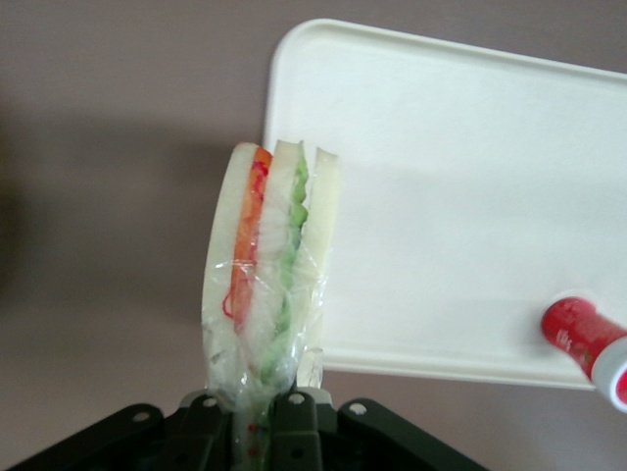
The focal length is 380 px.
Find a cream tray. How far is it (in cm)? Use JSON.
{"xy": [460, 196], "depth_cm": 30.2}
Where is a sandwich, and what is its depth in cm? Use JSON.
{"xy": [269, 266], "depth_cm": 14.3}
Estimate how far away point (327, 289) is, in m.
0.319
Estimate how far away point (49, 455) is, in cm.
9.1
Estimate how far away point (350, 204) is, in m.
0.297
